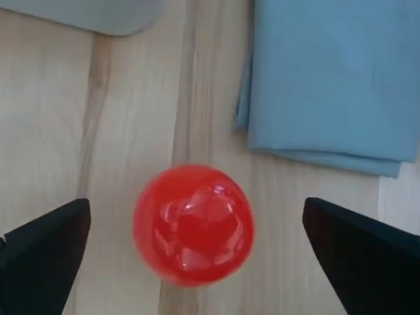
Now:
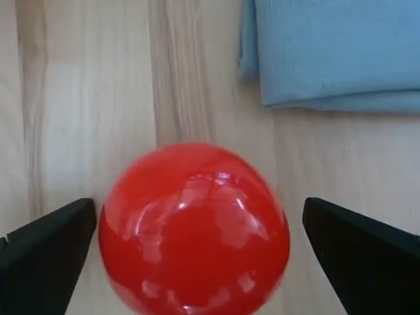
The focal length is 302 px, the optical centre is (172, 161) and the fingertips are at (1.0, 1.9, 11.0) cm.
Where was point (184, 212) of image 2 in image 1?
[192, 209]
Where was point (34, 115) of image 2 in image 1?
[91, 128]
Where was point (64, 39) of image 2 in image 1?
[121, 80]
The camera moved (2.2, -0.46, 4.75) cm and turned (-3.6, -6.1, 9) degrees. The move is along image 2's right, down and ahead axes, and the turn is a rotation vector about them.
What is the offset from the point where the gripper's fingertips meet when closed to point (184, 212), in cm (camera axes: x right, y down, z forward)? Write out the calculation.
Same point in image 1: (192, 209)
Lens distortion: small
With the camera's turn undone = (192, 209) rotated by (3.6, 6.1, -9) degrees = (230, 184)
Shift in x = 230 - 184 = 46 px
Pixels from centre = 230 - 172 = 58 px
Depth = (focal length * move right - pixels from centre * move ahead) / shift = (302 * 2.2 - 58 * 4.75) / 46 = (664.4 - 275.5) / 46 = 388.9 / 46 = 8.5 cm
Right of the camera = (x - centre x) * depth / focal length = (184 - 172) * 8.5 / 302 = 0.3 cm
Down from the camera = (y - centre y) * depth / focal length = (212 - 161) * 8.5 / 302 = 1.4 cm
Offset = (right, down, depth) - fingertips = (0.3, 1.4, 8.5) - (1.0, 1.9, 11.0) = (-0.7, -0.5, -2.5) cm
Between the fingers? maybe
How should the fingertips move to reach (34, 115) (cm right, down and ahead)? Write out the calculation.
Same point in image 1: (91, 128)
Lens distortion: small
With the camera's turn undone = (91, 128) rotated by (3.6, 6.1, -9) degrees = (119, 120)
Shift in x = 119 - 34 = 85 px
Pixels from centre = 119 - 172 = -53 px
Depth = (focal length * move right - pixels from centre * move ahead) / shift = (302 * 2.2 - (-53) * 4.75) / 85 = (664.4 - (-251.75)) / 85 = 916.15 / 85 = 10.8 cm
Right of the camera = (x - centre x) * depth / focal length = (34 - 172) * 10.8 / 302 = -4.9 cm
Down from the camera = (y - centre y) * depth / focal length = (115 - 161) * 10.8 / 302 = -1.6 cm
Offset = (right, down, depth) - fingertips = (-4.9, -1.6, 10.8) - (1.0, 1.9, 11.0) = (-5.9, -3.5, -0.2) cm
Between the fingers? no
